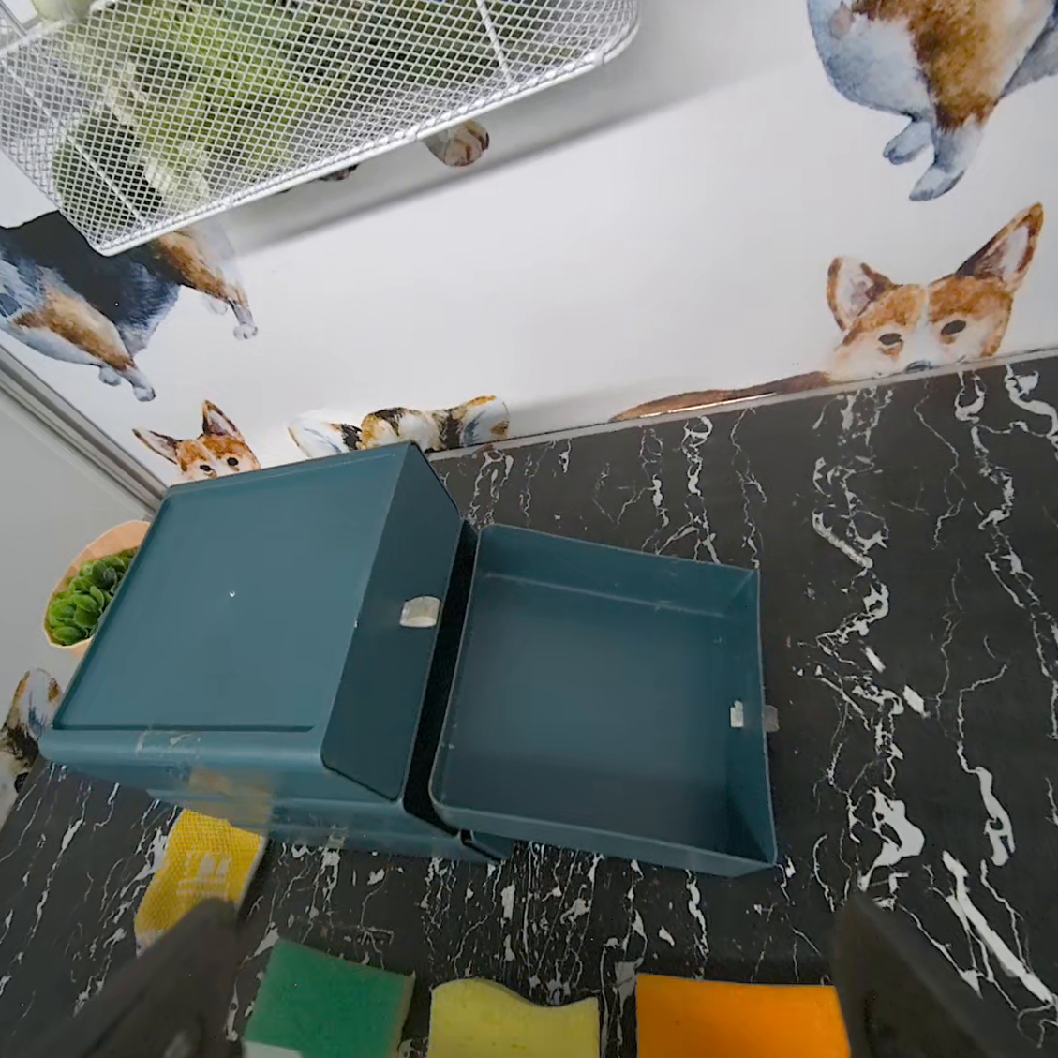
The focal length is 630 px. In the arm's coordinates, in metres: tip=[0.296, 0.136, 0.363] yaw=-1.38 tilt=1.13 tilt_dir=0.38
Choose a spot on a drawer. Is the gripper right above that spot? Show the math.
Drawer: pixel (602, 703)
Going straight down, the gripper lands at: (759, 1027)
Offset right in the image ≈ -0.072 m
Offset up in the image ≈ 0.179 m
Image right, in the arm's axes = (cos(yaw), sin(yaw)) = (cos(-1.38), sin(-1.38)) = (0.190, -0.982)
Image up, in the arm's axes = (-sin(yaw), cos(yaw)) = (0.982, 0.190)
Move = offset right · image right + offset up · image up = -0.072 · (0.190, -0.982) + 0.179 · (0.982, 0.190) = (0.162, 0.105) m
Goal = tip + move = (0.296, 0.136) + (0.162, 0.105) = (0.458, 0.241) m
Length of the move = √(0.162² + 0.105²) = 0.193 m
Lined up (within 0.02 m)? 0.193 ≥ 0.02, so no
